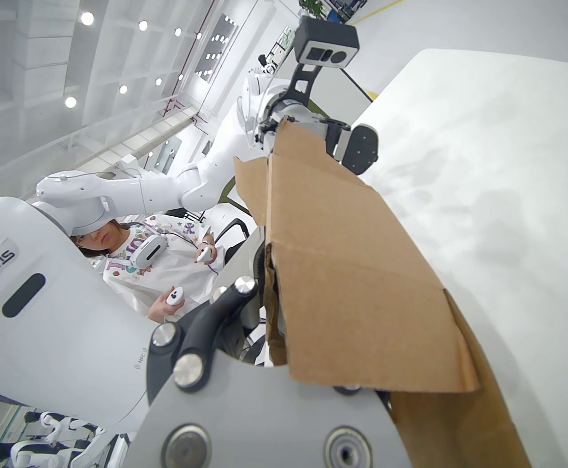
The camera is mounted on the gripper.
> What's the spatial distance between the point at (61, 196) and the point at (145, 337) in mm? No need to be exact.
~337 mm.
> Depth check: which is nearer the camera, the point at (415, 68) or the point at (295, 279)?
The point at (295, 279).
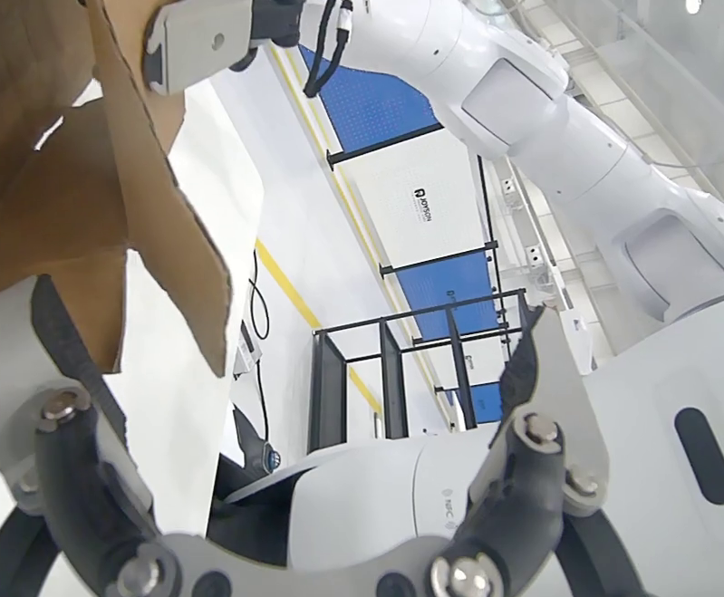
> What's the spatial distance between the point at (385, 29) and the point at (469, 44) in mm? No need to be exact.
~85 mm.
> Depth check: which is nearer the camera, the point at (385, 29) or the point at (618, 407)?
The point at (385, 29).
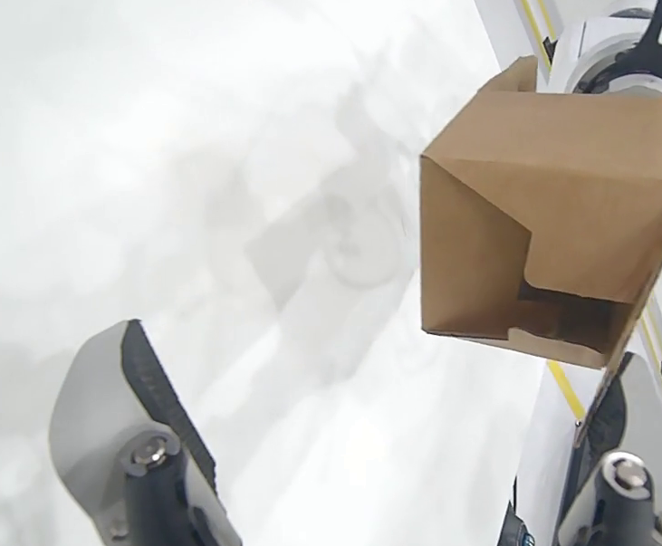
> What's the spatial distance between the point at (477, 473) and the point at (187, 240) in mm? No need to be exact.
~332 mm.
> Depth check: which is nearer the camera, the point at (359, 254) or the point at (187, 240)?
The point at (187, 240).
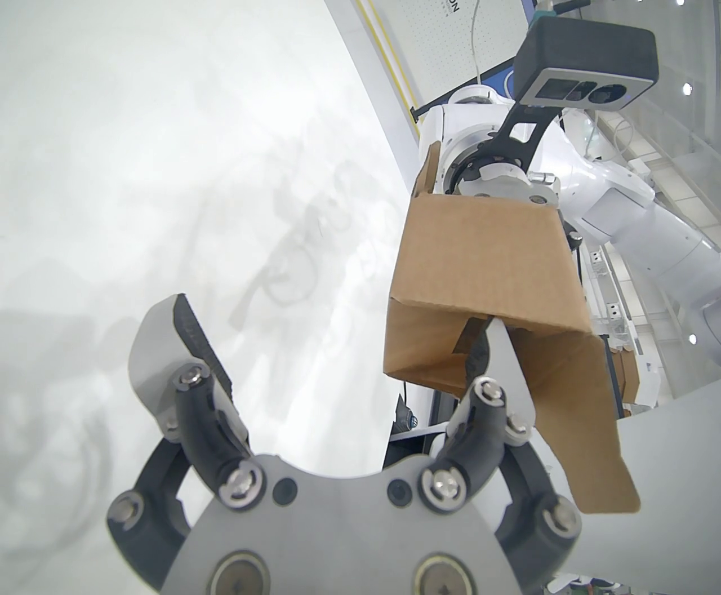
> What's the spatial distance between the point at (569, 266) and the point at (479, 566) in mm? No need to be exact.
~125 mm.
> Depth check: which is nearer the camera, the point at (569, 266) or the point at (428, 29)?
The point at (569, 266).
